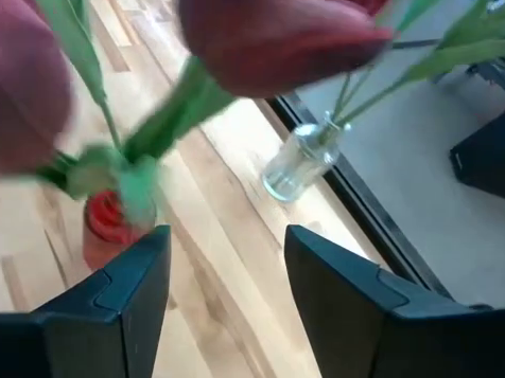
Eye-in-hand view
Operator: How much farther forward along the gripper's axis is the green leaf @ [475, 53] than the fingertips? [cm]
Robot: Approximately 18 centimeters.
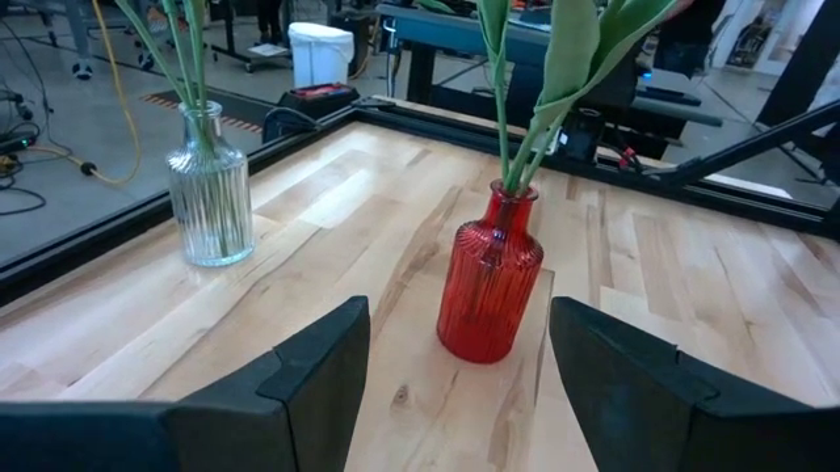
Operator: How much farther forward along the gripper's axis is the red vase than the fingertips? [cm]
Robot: Approximately 15 centimeters.
